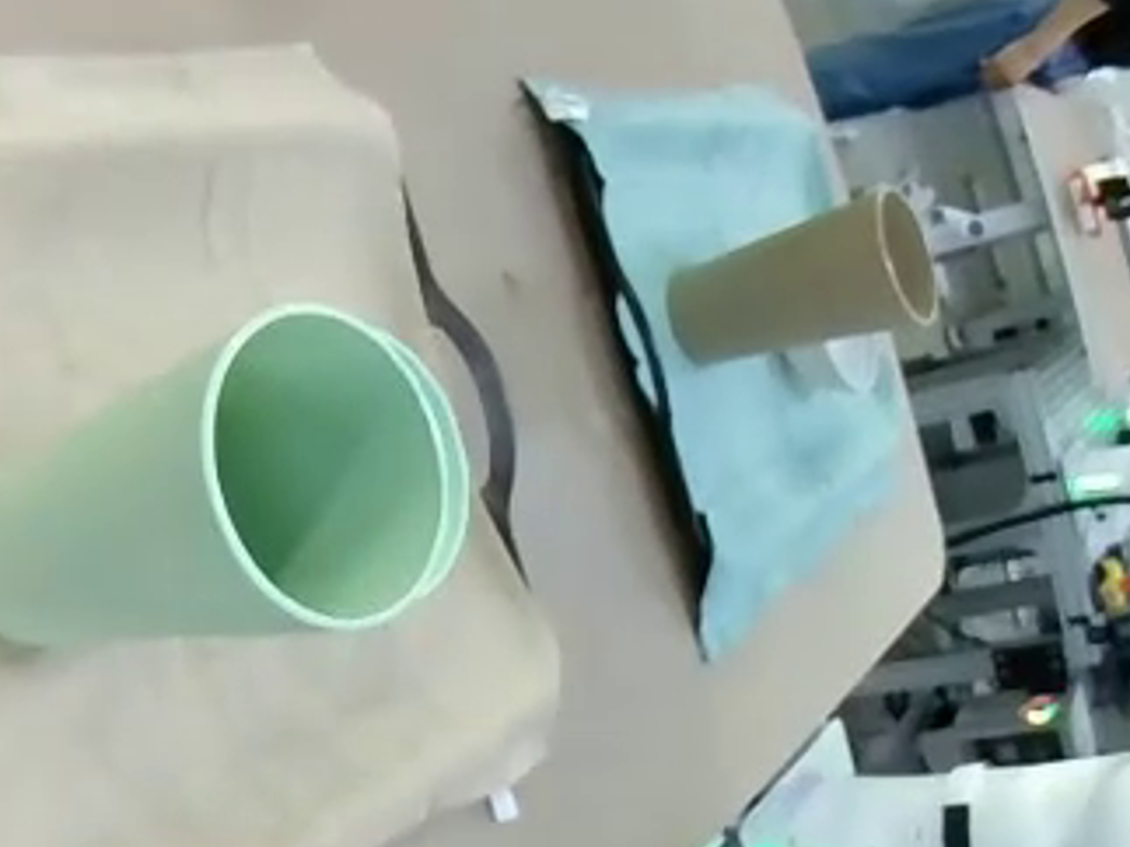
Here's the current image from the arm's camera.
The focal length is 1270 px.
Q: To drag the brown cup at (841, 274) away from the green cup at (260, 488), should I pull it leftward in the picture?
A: no
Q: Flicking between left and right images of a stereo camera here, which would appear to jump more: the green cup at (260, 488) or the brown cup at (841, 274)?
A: the green cup
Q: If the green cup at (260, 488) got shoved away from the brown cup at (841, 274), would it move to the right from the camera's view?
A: no
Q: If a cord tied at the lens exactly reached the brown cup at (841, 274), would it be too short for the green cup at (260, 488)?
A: no
